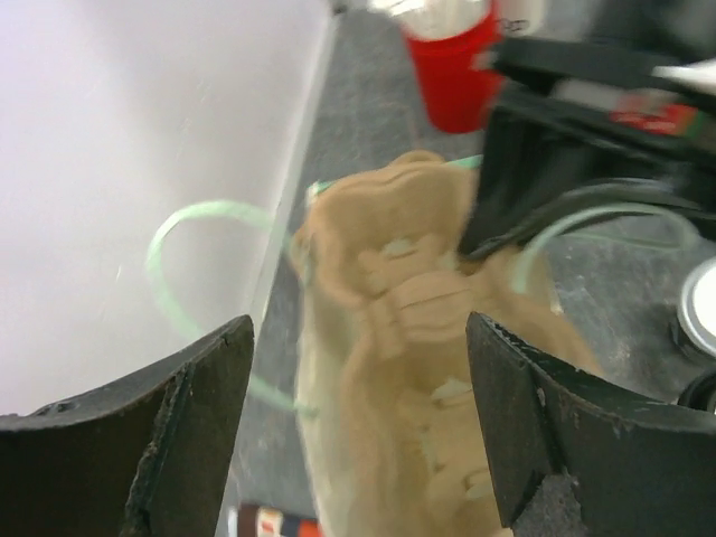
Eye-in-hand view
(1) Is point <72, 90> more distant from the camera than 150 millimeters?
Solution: yes
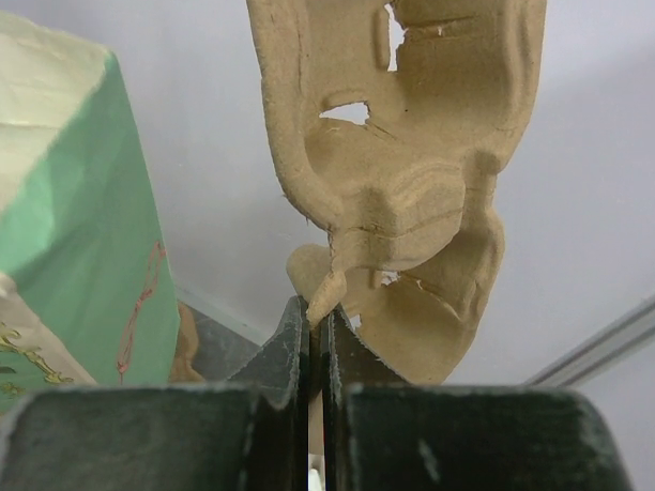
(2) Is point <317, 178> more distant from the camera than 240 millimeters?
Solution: no
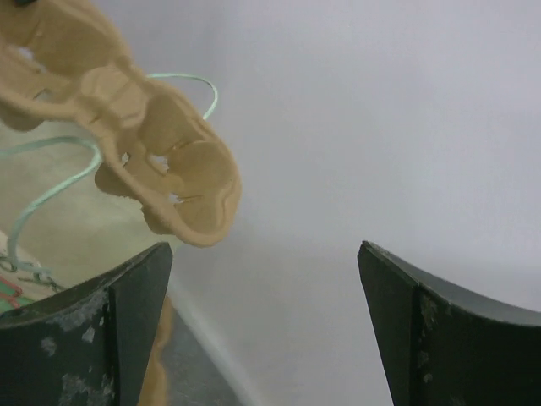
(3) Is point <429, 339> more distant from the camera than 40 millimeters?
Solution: yes
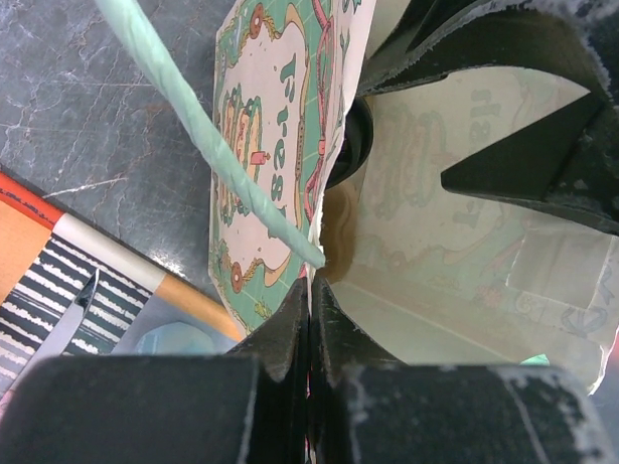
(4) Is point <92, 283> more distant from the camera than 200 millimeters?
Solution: yes
